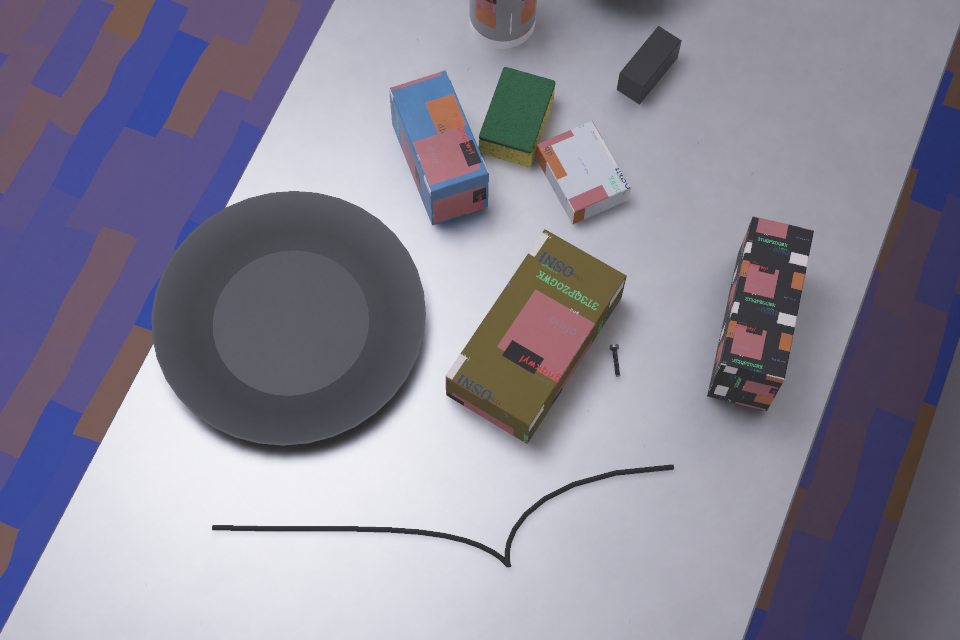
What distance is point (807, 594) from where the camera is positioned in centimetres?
213.9

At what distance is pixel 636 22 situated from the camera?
167.4 cm

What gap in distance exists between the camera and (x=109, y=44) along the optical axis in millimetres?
2445

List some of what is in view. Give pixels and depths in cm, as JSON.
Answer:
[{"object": "box", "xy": [761, 314], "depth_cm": 145.3}, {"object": "block", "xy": [648, 65], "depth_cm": 161.3}]

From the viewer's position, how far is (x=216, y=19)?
8.081 feet

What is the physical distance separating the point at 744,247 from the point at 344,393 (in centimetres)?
40.5

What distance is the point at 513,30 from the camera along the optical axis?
1630 mm

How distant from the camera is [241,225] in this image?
1564mm

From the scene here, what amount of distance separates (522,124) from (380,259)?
199mm

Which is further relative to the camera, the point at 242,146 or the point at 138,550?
the point at 242,146

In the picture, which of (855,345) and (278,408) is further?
(855,345)

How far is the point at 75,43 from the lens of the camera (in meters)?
2.445

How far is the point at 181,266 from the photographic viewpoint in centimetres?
154.3

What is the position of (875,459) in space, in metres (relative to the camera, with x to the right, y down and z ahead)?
(0.553, 0.195, 2.210)

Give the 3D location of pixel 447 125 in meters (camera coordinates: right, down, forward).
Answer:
(-0.032, -0.189, 1.540)

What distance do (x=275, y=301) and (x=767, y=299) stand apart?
0.474 metres

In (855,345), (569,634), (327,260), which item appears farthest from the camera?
(855,345)

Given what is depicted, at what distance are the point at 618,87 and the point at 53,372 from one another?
1.016m
